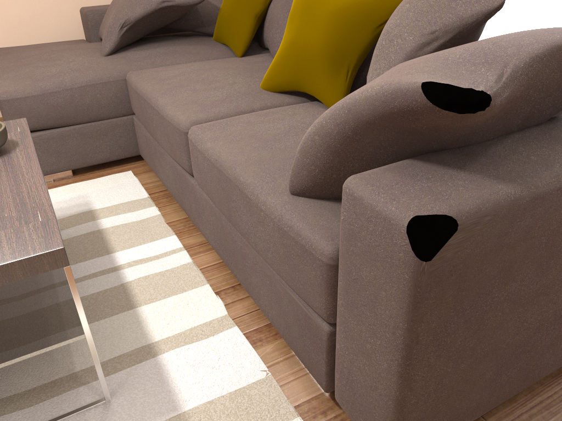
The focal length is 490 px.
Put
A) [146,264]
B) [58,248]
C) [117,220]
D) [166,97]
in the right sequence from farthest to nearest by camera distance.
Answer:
1. [117,220]
2. [166,97]
3. [146,264]
4. [58,248]

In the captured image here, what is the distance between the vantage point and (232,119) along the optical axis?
1.93 m

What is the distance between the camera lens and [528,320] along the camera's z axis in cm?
117

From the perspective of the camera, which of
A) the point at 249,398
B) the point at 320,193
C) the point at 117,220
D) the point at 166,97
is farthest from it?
the point at 117,220

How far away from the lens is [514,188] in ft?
3.09

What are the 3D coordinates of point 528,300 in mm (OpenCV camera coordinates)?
(570, 208, 1119)

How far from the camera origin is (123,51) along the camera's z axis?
2.96 m

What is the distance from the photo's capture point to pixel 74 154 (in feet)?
8.97

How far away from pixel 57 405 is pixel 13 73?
6.59ft

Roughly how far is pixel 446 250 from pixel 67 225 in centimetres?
196

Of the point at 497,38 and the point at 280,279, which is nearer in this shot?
the point at 497,38

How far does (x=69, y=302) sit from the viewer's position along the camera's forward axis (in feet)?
4.71

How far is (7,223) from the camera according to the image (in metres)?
1.27

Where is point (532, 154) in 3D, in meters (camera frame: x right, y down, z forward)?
(0.55, -0.12, 1.07)

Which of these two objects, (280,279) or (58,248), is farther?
(280,279)

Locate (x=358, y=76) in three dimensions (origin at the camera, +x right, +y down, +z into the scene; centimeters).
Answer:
(33, -58, 209)

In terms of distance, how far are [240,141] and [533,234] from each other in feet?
3.36

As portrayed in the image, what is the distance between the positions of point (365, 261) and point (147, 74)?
1.98 m

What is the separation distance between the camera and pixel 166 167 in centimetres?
239

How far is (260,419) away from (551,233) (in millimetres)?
901

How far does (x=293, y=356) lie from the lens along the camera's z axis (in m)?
1.58

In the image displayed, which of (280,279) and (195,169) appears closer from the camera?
(280,279)

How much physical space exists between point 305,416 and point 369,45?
1.35 m
